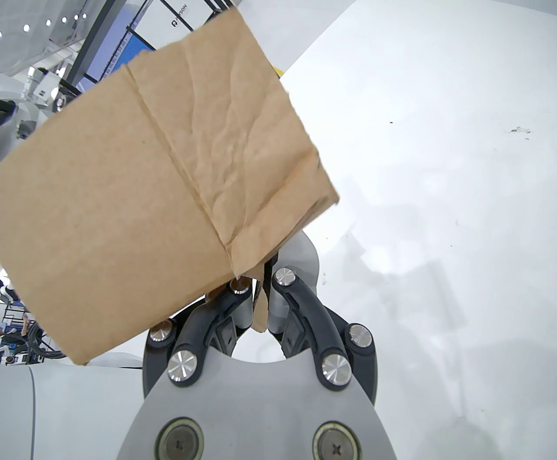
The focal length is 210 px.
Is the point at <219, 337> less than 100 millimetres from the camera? Yep.
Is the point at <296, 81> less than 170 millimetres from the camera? Nope.
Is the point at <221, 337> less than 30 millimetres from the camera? Nope.
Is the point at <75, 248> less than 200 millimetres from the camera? Yep.
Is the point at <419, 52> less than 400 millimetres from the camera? Yep.
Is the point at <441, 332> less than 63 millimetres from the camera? Nope.
